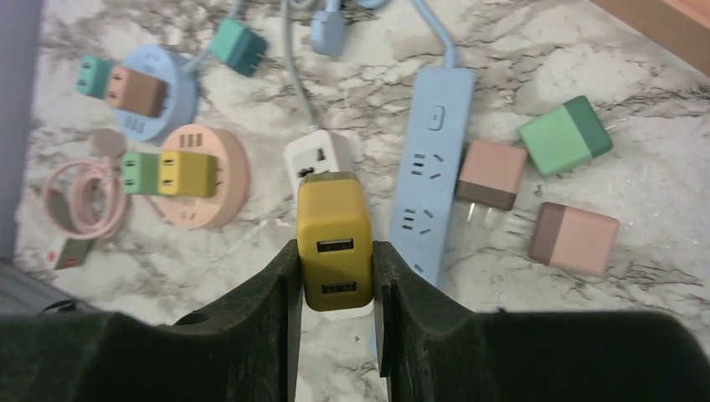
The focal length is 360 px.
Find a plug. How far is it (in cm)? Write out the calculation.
Position in the image: (333, 226)
Opposite edges: (298, 244), (372, 238)
Apparent span = √((372 − 298)² + (244 − 238)²) = 74 px
True span ≈ 2.5 cm
Distance = focal length × true span ÷ apparent span = 360 × 2.5 ÷ 74 = 12.2 cm
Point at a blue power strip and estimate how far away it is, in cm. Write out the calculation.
Position in the image: (442, 100)
Opposite edges: (399, 167), (456, 178)
Apparent span = √((456 − 399)² + (178 − 167)²) = 58 px
True span ≈ 4.3 cm
Distance = focal length × true span ÷ apparent span = 360 × 4.3 ÷ 58 = 26.7 cm
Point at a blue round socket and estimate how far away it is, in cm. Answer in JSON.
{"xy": [151, 60], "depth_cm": 39.4}
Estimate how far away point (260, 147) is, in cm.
37.1
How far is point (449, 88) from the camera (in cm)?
26.6
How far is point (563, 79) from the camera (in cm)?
26.0
